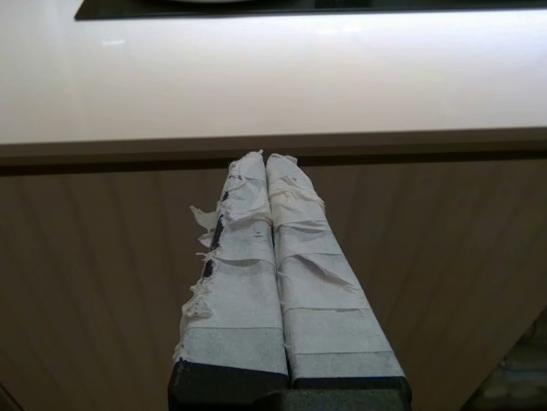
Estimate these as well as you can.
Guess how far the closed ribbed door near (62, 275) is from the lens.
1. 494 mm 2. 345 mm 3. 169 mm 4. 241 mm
1
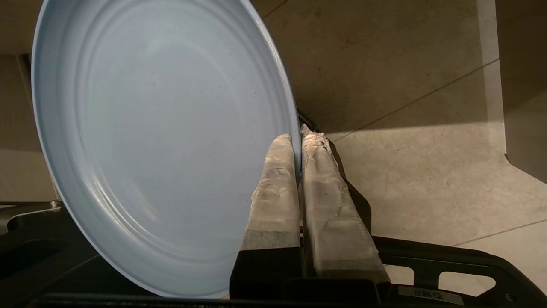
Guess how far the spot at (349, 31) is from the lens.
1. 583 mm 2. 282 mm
1
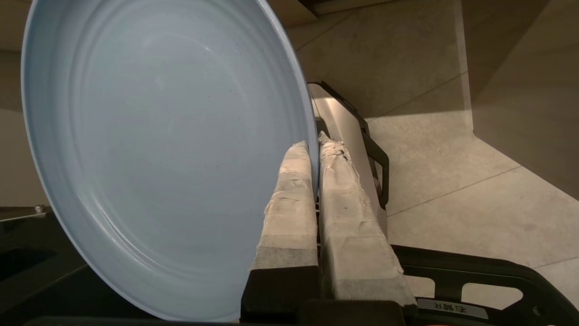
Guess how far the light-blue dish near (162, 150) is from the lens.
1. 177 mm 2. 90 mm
1
